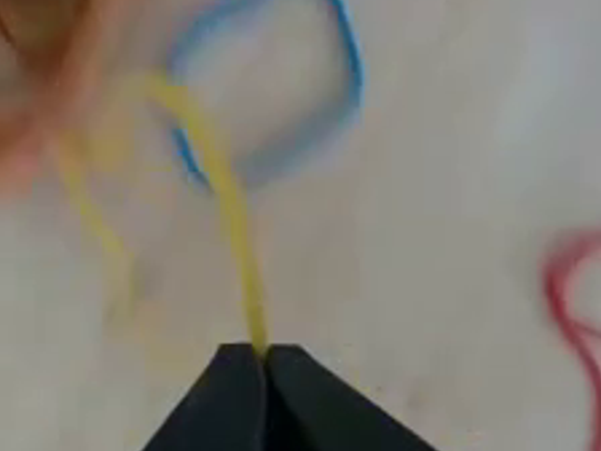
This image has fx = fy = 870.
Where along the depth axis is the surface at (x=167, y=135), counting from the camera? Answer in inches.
9.7 inches
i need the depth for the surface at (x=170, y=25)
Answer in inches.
9.6 inches
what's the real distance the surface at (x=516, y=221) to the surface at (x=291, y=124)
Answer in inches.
2.7 inches
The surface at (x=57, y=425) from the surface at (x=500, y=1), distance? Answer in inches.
6.9 inches
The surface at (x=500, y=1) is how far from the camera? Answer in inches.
10.0 inches
